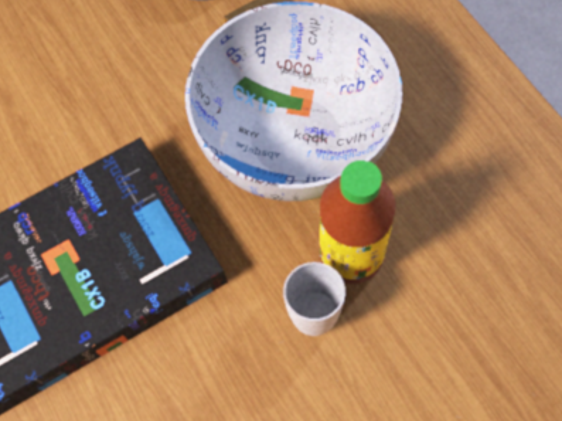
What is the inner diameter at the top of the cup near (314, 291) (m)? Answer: 0.048
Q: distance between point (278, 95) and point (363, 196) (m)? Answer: 0.245
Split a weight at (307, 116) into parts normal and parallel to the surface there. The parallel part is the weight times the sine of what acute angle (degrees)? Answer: 0
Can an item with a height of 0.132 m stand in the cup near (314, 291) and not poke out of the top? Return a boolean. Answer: False
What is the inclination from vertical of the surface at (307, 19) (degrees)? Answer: 7
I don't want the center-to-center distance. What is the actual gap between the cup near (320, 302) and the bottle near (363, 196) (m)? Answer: 0.013
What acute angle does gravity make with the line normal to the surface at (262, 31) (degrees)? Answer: 77
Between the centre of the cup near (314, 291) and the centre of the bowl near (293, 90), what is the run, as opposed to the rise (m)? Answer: 0.182
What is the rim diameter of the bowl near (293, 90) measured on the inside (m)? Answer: 0.186
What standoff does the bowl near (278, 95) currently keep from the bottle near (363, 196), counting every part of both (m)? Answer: 0.007
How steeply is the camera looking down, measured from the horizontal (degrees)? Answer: 65
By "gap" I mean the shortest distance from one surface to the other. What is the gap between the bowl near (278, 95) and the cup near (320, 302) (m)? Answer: 0.061
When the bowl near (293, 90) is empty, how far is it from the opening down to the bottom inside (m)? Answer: 0.080
